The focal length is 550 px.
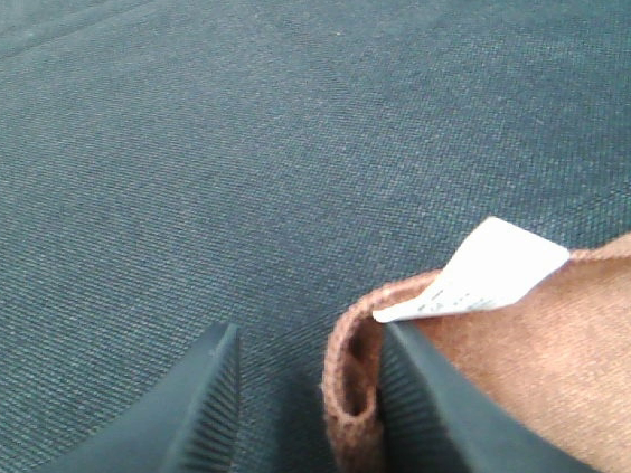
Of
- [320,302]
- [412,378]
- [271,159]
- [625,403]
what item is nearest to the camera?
[412,378]

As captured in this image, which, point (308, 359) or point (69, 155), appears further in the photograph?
point (69, 155)

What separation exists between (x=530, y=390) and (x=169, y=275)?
0.12 m

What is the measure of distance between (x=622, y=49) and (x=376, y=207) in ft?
0.40

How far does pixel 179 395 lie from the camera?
0.09 meters

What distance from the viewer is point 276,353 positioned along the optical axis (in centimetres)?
17.2

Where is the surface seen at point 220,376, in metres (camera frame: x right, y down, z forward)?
(-0.017, 0.025, 0.099)

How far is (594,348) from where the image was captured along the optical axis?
0.15m

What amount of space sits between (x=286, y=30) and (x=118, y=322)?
0.17 m

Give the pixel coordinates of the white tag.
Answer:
[478,270]

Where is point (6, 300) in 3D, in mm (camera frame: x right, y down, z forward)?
(-114, 23, 204)

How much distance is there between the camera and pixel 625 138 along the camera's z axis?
195 millimetres

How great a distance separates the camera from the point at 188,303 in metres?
0.19

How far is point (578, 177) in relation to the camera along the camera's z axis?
189mm

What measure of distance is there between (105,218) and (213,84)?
0.284ft

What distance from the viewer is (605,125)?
200mm

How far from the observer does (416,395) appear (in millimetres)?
93

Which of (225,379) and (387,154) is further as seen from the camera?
(387,154)
